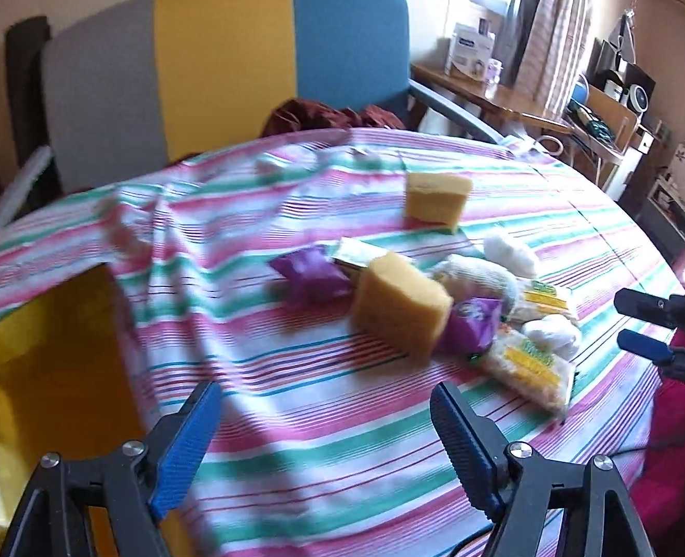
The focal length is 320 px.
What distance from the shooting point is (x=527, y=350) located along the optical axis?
23.1 cm

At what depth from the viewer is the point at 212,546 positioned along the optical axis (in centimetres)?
13.0

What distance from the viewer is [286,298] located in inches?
10.31

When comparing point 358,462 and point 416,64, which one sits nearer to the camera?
point 358,462

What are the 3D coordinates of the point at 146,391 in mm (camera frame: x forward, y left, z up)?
(193, 146, -82)

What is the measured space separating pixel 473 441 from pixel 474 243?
0.31 metres

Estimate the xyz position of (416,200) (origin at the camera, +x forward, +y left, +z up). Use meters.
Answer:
(0.339, -0.082, 0.087)

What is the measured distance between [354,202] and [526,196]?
31.0 cm

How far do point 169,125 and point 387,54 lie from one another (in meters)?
0.66

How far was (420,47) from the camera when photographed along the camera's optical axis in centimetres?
105.4

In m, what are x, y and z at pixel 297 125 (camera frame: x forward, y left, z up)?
(0.570, 0.085, 0.303)

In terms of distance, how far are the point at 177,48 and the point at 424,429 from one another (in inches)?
36.88

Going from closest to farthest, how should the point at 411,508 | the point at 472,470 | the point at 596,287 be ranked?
the point at 472,470 < the point at 411,508 < the point at 596,287

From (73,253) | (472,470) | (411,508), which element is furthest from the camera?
(73,253)

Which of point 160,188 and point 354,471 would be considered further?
point 160,188

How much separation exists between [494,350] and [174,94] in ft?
2.93

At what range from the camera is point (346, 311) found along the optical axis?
0.854 feet

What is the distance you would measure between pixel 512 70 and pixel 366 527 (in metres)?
1.76

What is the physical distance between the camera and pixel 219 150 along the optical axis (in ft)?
1.54

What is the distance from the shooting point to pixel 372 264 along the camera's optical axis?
21.8cm

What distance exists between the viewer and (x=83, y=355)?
201mm

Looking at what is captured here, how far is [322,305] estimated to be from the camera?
0.857 feet
